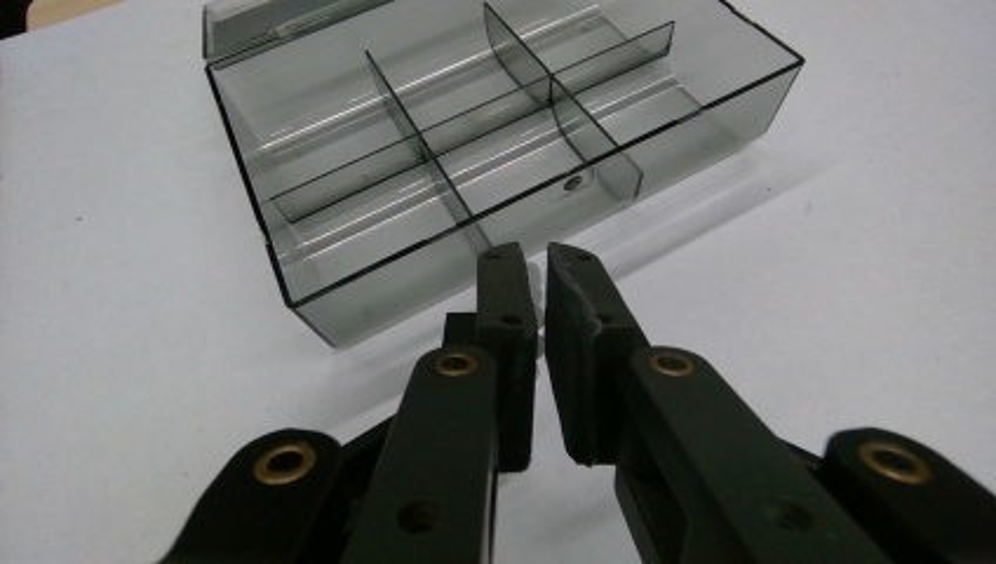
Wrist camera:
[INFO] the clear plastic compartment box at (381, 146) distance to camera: 0.226 m
